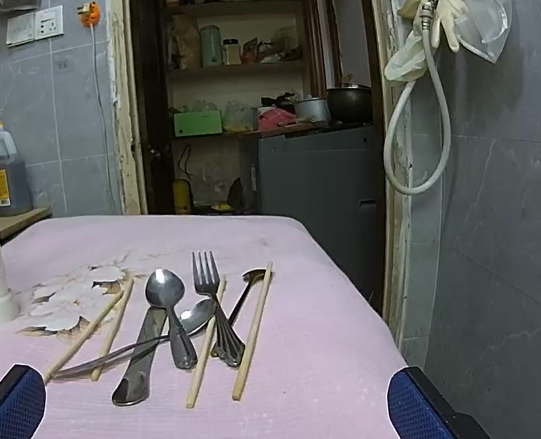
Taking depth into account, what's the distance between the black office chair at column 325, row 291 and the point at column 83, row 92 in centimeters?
can't see any black office chair
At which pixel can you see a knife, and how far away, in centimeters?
column 141, row 358, 26.0 cm
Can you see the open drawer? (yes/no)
no
